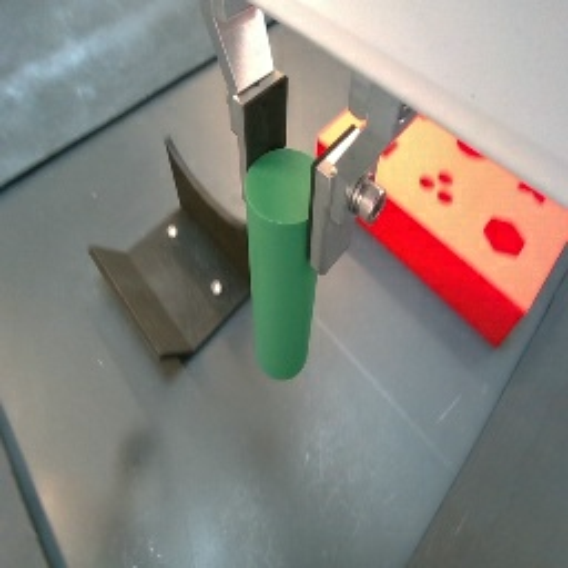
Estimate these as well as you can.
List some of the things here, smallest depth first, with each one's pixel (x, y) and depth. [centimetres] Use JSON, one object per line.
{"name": "red block with holes", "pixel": [482, 238], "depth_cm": 30.8}
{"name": "black metal bracket", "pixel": [189, 274], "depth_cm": 34.7}

